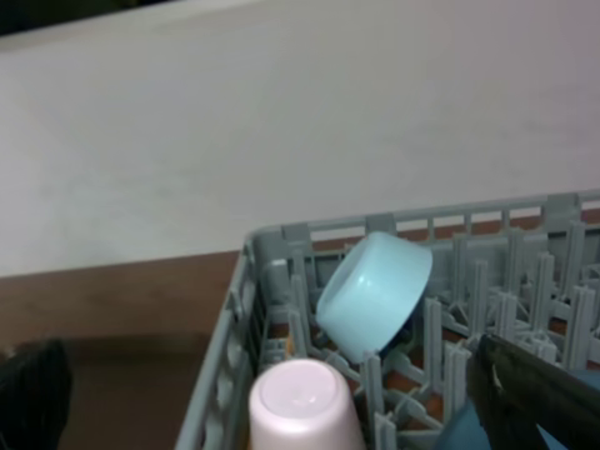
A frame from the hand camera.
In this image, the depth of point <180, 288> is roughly 56.6 cm.
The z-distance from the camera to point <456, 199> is 62.5 cm.
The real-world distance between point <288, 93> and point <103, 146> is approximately 29.2 cm.
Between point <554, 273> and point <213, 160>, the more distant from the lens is point <213, 160>.
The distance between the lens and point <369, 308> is 31.1 cm.
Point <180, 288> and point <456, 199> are 42.6 cm apart.
